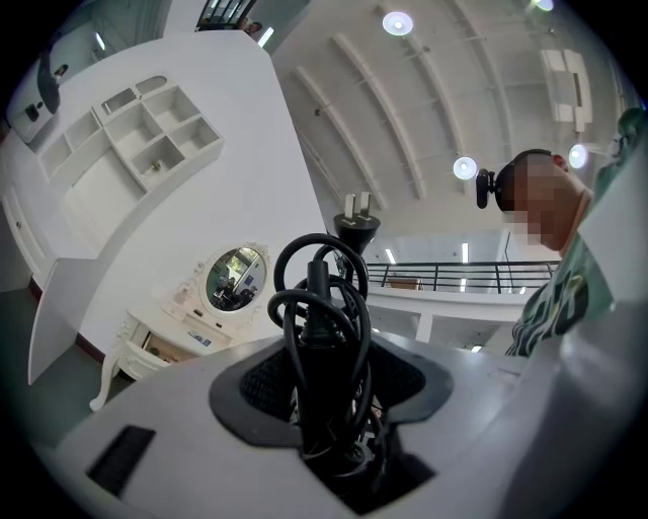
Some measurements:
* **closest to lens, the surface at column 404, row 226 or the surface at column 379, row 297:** The surface at column 379, row 297
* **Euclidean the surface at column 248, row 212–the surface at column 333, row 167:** 15.6 feet
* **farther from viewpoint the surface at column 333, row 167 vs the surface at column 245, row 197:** The surface at column 333, row 167
